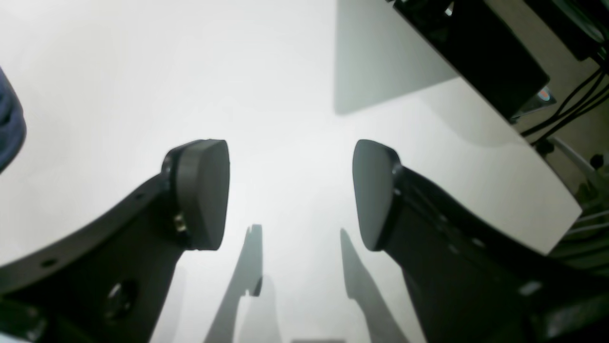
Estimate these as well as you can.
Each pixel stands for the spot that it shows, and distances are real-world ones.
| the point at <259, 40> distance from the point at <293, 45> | 3.5 centimeters |
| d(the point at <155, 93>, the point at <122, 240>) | 19.7 centimeters |
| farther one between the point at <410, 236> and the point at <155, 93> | The point at <155, 93> |
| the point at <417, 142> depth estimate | 25.0 centimeters |
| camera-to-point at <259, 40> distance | 26.5 centimeters |
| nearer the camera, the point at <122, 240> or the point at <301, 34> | The point at <122, 240> |
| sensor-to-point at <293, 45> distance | 27.1 centimeters |
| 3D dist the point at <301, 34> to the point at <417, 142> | 16.6 centimeters |
